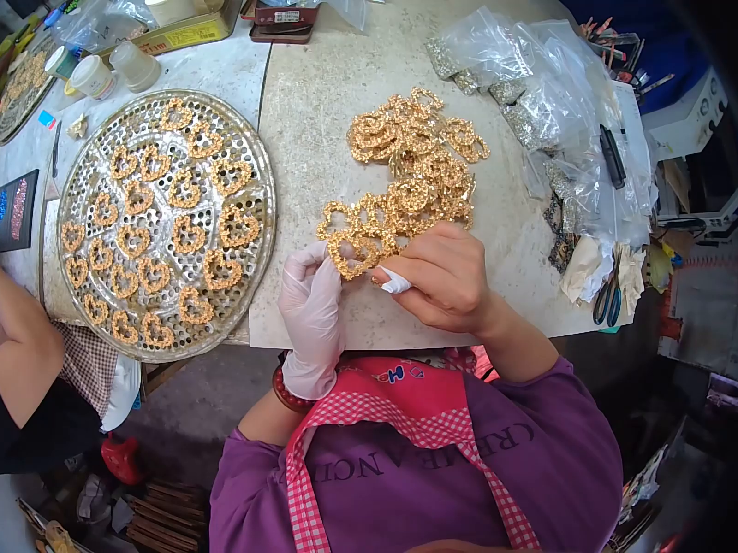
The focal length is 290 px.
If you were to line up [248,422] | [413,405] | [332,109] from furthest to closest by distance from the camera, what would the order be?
[248,422] > [332,109] > [413,405]

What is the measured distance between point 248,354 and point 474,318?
104.7 centimetres

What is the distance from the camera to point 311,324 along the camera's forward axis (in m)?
0.252

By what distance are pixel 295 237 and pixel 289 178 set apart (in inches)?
2.74

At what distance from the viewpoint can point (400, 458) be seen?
212 millimetres

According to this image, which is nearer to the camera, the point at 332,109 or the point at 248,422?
the point at 332,109

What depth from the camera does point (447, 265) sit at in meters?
0.212

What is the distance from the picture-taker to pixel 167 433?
3.172ft

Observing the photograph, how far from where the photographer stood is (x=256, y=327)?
306 millimetres

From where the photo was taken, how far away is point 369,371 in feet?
1.144

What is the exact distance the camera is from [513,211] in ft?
1.180

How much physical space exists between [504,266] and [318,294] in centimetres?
26.1

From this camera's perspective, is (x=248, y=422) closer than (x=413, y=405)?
No

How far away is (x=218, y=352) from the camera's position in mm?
1015

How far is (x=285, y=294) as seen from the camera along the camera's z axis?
10.30 inches

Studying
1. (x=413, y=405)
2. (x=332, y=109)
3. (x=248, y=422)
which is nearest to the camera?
(x=413, y=405)

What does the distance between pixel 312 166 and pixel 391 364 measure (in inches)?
10.14

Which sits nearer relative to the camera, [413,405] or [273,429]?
[413,405]

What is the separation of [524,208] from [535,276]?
10.1 centimetres

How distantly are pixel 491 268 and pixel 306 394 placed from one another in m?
0.280

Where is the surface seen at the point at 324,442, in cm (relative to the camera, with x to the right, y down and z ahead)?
(-4.0, 16.6, 24.7)

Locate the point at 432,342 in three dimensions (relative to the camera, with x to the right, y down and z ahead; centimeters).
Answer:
(8.1, 8.2, 34.8)

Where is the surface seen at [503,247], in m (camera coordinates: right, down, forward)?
(0.187, -0.039, 0.360)
